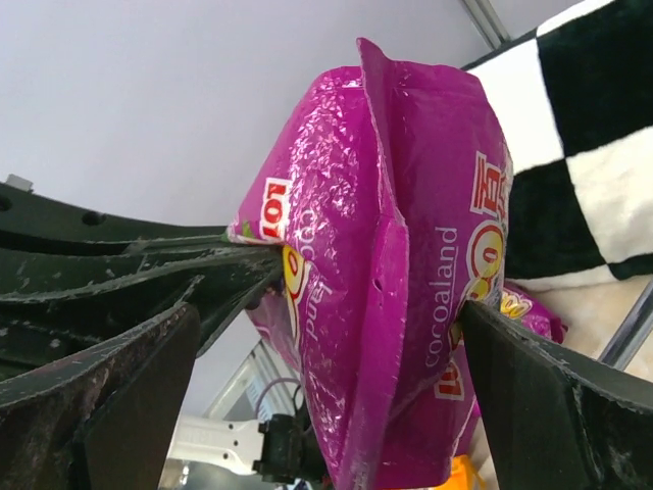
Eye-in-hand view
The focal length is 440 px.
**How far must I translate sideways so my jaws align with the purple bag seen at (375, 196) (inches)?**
Right: 0.5 inches.

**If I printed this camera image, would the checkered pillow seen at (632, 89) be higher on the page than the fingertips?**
Yep.

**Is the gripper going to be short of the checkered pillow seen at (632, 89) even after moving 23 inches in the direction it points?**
Nope.

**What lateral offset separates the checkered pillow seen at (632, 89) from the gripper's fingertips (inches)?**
Right: 10.9 inches.

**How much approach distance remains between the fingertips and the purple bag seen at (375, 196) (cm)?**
~1.2 centimetres.

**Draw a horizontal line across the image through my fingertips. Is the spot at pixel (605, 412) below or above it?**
Below.

